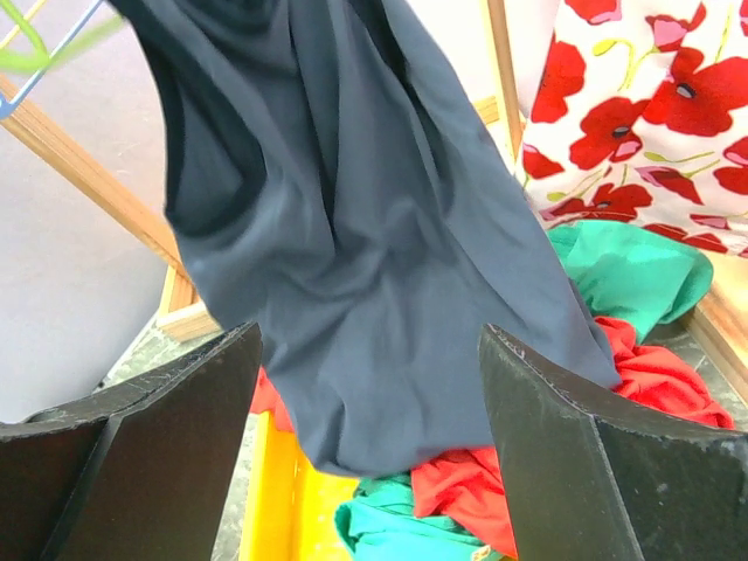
the red garment at (458, 485) horizontal offset from tool tip:
Right by 6.5 centimetres
approach-axis distance from fingertips to the red garment at (458, 485):
2.5 centimetres
